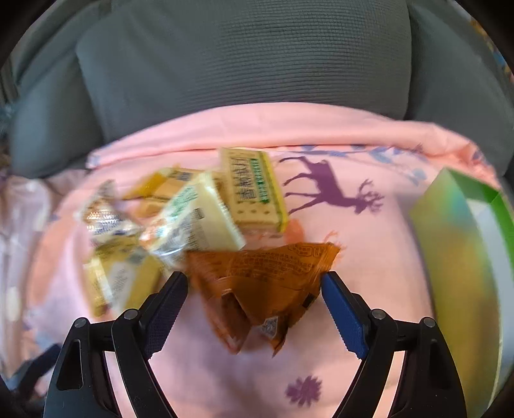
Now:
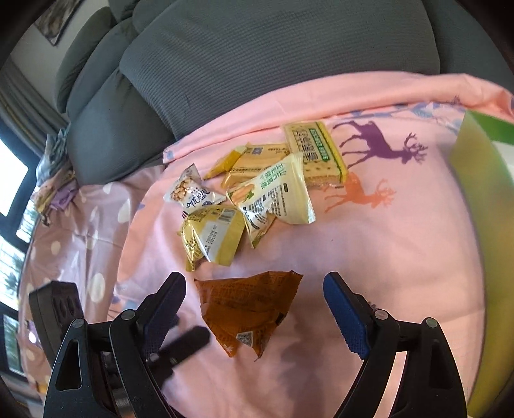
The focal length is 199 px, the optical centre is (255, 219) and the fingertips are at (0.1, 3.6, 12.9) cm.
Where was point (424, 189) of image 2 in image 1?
[377, 245]
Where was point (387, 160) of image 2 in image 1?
[338, 209]
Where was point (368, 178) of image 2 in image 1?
[314, 229]
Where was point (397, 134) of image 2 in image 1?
[352, 179]
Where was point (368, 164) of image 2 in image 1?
[315, 211]
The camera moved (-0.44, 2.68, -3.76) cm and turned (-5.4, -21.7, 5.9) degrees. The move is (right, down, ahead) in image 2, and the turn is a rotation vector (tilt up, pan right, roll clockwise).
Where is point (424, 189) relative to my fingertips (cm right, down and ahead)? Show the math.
Same point in image 1: (377, 245)
Lens distortion: too large to triangulate
Depth by eye ≈ 14.0 cm
Right of the camera ≈ 16.5 cm
Down from the camera ≈ -2.9 cm
From the fingertips = (right, down, depth) - fingertips = (16.5, -2.9, 14.0) - (0.1, 3.6, 12.9) = (16.4, -6.5, 1.1) cm
Would closing now pinch that exact spot? no
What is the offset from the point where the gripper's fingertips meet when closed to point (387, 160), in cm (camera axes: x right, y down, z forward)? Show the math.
Same point in image 1: (338, 209)
Lens distortion: too large to triangulate
Depth by eye ≈ 17.3 cm
Right of the camera ≈ 14.3 cm
Down from the camera ≈ -6.3 cm
From the fingertips = (right, down, depth) - fingertips = (14.3, -6.3, 17.3) - (0.1, 3.6, 12.9) = (14.2, -9.9, 4.4) cm
Would closing now pinch that exact spot? no
